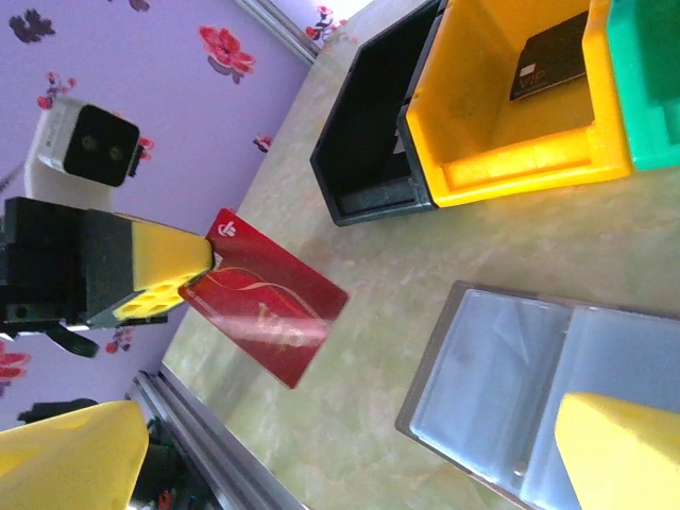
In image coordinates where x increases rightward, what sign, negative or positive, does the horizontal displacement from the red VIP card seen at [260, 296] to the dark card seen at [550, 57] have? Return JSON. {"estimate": "positive"}
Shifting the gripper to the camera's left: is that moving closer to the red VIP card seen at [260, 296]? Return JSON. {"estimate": "yes"}
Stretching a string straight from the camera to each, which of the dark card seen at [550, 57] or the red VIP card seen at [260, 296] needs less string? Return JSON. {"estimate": "the red VIP card"}
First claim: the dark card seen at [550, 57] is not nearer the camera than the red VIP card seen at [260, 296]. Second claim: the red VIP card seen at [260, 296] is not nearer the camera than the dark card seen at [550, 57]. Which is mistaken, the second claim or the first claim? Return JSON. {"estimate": "the second claim"}
